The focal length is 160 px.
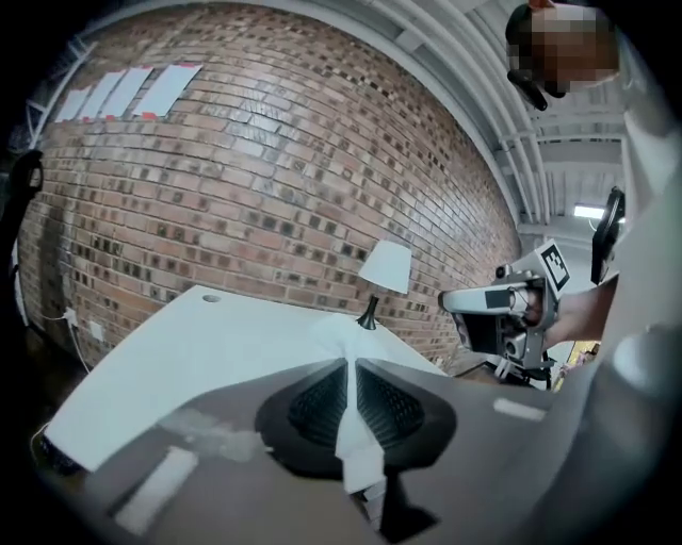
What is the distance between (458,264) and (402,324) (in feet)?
2.126

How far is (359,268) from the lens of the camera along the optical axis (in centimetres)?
73.1

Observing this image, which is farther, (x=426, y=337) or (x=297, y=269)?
(x=426, y=337)

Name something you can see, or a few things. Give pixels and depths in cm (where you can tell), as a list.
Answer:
- table (182, 351)
- tissue (347, 426): 19.7 cm
- lamp (386, 273): 57.1 cm

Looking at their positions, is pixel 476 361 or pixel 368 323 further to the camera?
pixel 476 361

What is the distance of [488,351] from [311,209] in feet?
2.128

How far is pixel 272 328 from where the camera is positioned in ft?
1.367

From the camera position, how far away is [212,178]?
419mm

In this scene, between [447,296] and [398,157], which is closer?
[447,296]

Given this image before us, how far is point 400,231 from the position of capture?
0.780 meters

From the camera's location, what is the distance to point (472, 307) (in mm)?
148

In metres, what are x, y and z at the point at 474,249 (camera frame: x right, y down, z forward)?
(1.091, -0.241, 1.143)

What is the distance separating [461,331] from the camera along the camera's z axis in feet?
0.596

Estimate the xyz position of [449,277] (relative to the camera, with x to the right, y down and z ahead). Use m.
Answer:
(0.741, -0.005, 1.043)

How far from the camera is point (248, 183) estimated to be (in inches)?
18.79

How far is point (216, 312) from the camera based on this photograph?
374 mm

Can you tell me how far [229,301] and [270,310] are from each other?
0.459 feet

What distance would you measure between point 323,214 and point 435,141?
2.991ft
